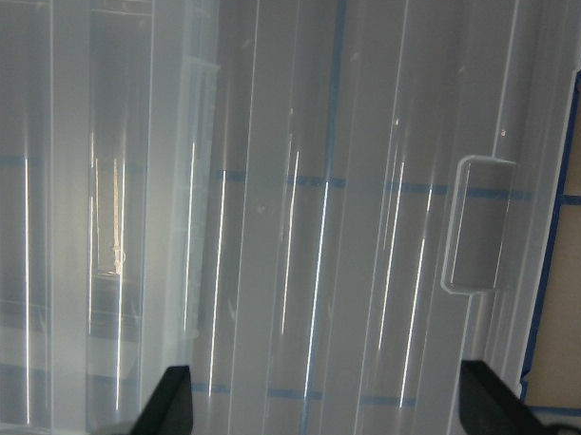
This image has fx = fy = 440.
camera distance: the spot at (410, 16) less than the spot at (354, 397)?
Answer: yes
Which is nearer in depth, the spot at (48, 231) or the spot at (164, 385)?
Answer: the spot at (164, 385)
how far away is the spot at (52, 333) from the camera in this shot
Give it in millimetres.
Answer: approximately 477 millimetres
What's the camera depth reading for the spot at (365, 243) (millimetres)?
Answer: approximately 462 millimetres
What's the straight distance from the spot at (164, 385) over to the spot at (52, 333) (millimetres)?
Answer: approximately 417 millimetres
